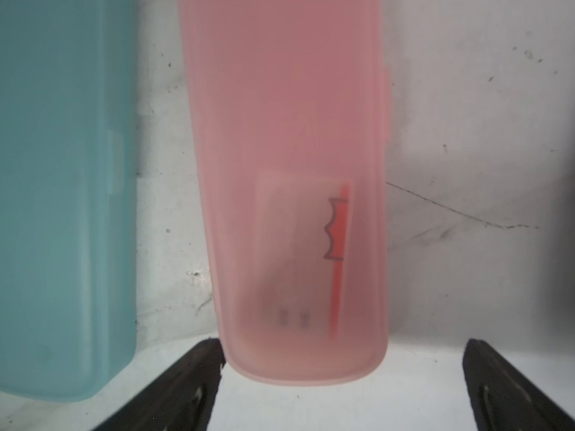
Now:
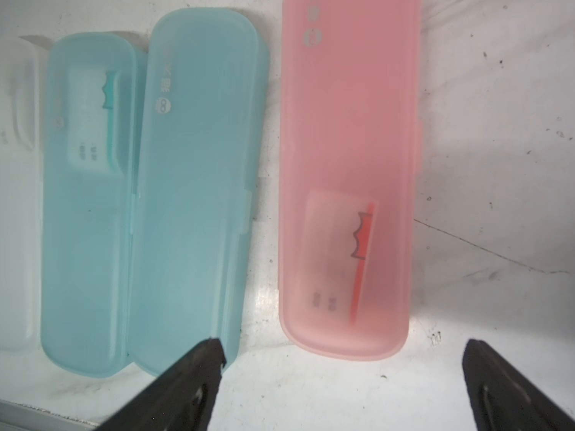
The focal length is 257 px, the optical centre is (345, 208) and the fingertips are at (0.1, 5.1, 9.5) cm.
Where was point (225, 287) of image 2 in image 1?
[99, 270]
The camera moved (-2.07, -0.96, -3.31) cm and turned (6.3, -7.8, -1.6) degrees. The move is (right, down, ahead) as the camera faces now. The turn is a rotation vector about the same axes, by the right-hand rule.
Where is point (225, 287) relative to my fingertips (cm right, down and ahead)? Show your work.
Match in image 1: (99, 270)
Lens distortion: small
Corrected for the turn = (99, 270) rotated by (-6.3, 7.8, 1.6) degrees = (151, 286)
Disparity in x = 151 − 225 = -74 px
Pixels from centre = 151 − 345 = -194 px
Depth = (focal length × move right − pixels from centre × move ahead) / disparity = (257 × (-2.07) − (-194) × (-3.31)) / (-74) = (-531.99 − 642.14) / (-74) = -1174.13 / (-74) = 15.9 cm
Right of the camera ≈ -7.3 cm
Down from the camera ≈ 4.6 cm
From the fingertips = (right, down, depth) − fingertips = (-7.3, 4.6, 15.9) − (0.1, 5.1, 9.5) = (-7.4, -0.5, 6.4) cm
Between the fingers? no
